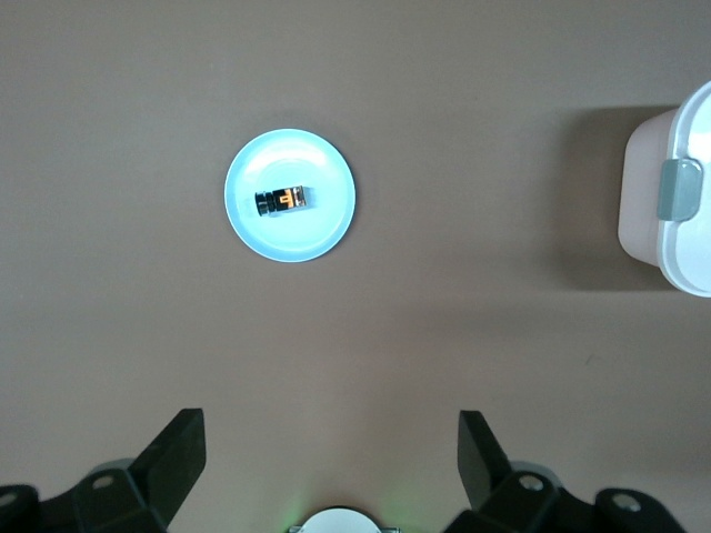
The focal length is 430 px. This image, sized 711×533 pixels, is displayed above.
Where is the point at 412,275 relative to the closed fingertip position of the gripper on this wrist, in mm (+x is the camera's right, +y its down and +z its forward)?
(90, -55, 472)

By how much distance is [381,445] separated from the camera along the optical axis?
0.691 m

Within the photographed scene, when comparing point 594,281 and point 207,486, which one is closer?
point 594,281

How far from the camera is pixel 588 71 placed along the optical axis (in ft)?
1.881

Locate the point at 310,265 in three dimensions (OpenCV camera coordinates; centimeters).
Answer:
(-7.2, -0.8, 64.0)

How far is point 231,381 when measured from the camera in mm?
680

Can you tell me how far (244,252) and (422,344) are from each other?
30.1cm

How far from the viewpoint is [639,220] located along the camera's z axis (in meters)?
0.541

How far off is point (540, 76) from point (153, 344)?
2.263 ft

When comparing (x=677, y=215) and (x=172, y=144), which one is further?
(x=172, y=144)

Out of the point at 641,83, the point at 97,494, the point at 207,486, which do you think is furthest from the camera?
the point at 207,486

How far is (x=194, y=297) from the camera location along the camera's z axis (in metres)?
0.656

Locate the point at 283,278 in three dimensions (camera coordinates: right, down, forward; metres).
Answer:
(-0.112, 0.010, 0.645)

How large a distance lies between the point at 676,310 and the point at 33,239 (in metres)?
0.969

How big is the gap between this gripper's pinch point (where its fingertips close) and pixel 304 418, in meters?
0.556

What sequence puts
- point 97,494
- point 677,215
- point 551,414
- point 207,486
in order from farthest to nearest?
point 207,486 → point 551,414 → point 677,215 → point 97,494

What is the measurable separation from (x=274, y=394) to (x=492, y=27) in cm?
61.7

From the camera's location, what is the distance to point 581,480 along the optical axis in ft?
2.262

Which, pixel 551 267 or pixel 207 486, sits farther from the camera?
pixel 207 486

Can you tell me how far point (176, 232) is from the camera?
63.9 cm

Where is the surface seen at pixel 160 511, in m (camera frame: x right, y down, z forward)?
(-0.056, 0.067, 0.120)

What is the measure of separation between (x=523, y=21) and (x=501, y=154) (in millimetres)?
173

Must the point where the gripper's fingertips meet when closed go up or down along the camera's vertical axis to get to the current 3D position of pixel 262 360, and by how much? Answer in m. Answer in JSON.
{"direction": "down", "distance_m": 0.077}

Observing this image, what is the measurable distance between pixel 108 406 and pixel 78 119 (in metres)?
0.449

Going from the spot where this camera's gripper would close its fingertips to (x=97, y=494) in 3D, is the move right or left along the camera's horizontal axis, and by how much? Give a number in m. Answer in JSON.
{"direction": "left", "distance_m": 0.051}

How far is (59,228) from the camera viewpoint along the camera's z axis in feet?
2.115

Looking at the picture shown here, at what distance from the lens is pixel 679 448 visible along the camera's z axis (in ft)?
2.205
